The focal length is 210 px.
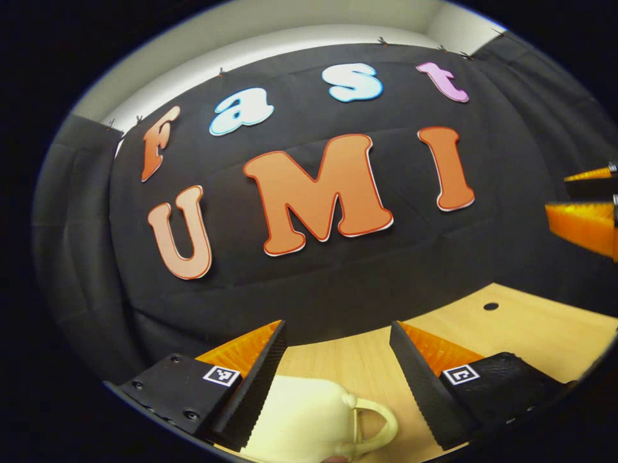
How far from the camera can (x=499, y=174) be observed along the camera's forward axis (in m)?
0.490

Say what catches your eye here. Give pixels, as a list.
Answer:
- table (532, 328)
- suitcase (306, 421)

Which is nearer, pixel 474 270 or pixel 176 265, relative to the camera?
pixel 474 270

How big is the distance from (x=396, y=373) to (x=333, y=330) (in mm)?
301

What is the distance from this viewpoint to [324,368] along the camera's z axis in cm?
50.7

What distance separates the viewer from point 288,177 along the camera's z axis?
0.598 meters

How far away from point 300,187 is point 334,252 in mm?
241

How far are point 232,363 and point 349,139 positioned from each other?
63.0 centimetres

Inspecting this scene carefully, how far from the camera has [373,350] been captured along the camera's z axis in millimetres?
524

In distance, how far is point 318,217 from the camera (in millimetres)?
594

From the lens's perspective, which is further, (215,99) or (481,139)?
(215,99)

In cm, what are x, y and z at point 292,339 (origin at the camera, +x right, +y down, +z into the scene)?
(-7.5, 45.5, 67.6)

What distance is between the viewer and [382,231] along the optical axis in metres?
0.573

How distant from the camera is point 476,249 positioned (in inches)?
21.11

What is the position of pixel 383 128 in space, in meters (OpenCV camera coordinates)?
(0.219, -0.371, 0.539)

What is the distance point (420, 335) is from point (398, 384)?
44.3 cm

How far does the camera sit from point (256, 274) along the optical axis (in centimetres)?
65.5
